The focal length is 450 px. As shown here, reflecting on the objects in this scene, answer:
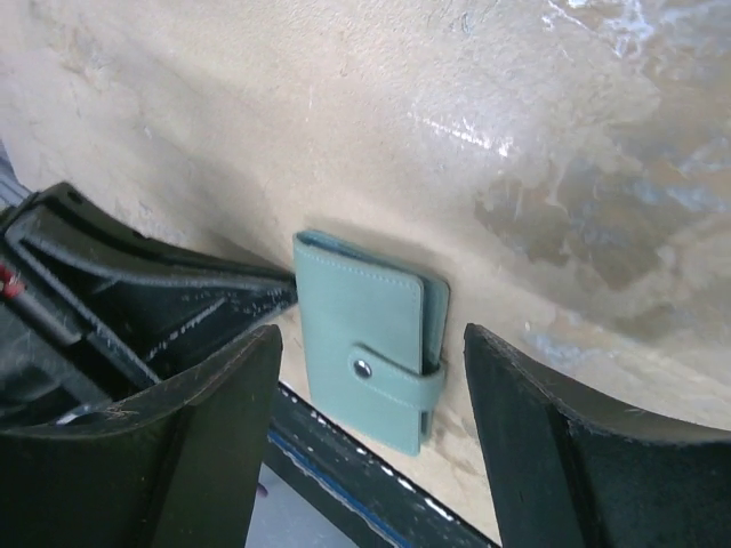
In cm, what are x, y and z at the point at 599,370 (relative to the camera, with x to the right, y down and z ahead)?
(8.0, 3.2, 15.9)

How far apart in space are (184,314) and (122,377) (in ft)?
0.129

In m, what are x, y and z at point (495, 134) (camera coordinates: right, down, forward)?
(0.039, -0.047, 0.144)

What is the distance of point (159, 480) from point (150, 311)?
0.528ft

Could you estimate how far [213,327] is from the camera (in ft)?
0.750

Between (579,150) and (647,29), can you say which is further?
(579,150)

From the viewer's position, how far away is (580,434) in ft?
0.221

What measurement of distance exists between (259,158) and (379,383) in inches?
4.85

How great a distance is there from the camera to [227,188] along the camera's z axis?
247 mm

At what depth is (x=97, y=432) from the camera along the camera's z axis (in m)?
0.059

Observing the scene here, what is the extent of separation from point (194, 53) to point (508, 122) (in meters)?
0.160

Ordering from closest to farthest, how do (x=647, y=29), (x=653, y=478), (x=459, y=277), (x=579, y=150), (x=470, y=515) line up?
(x=653, y=478) < (x=647, y=29) < (x=579, y=150) < (x=459, y=277) < (x=470, y=515)

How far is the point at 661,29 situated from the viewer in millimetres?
108

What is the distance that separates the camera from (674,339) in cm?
13.9

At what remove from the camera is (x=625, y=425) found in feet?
0.237

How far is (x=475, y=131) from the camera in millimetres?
148

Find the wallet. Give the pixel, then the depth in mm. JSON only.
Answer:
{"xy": [366, 331], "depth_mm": 204}
